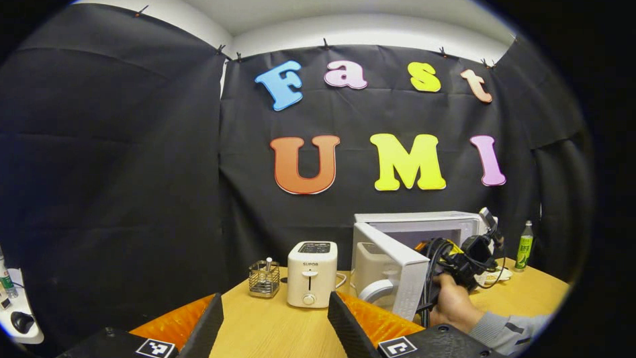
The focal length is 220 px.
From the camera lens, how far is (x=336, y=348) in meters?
0.27

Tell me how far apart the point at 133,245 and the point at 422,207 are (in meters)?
1.16

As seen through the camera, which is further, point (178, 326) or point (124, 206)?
point (124, 206)

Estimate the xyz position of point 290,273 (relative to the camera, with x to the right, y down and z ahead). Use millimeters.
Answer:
(-59, 252, 461)

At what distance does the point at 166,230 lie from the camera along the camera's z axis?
0.65 metres

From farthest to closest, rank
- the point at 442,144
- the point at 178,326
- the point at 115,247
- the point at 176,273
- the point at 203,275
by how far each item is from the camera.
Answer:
the point at 442,144 → the point at 203,275 → the point at 176,273 → the point at 115,247 → the point at 178,326

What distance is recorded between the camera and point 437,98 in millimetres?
942

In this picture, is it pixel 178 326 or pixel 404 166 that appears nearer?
pixel 178 326

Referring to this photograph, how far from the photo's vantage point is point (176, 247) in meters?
0.67

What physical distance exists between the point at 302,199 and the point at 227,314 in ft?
2.03

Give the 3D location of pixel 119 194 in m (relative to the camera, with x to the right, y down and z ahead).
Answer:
(-0.666, 0.035, 0.497)

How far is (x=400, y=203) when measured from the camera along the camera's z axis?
0.88 m

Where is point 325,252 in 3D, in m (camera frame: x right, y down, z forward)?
(0.022, 0.201, 0.491)

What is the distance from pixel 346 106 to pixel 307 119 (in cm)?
20.4

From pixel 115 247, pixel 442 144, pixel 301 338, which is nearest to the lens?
pixel 301 338

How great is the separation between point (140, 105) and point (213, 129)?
397 millimetres

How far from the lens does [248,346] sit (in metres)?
0.26

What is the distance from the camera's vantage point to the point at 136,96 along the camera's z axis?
552mm

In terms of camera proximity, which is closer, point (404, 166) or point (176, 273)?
point (176, 273)

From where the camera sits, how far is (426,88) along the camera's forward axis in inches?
37.86

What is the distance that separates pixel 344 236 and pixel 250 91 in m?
0.95

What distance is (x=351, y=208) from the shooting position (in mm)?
896

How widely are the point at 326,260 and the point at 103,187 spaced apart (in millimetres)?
748
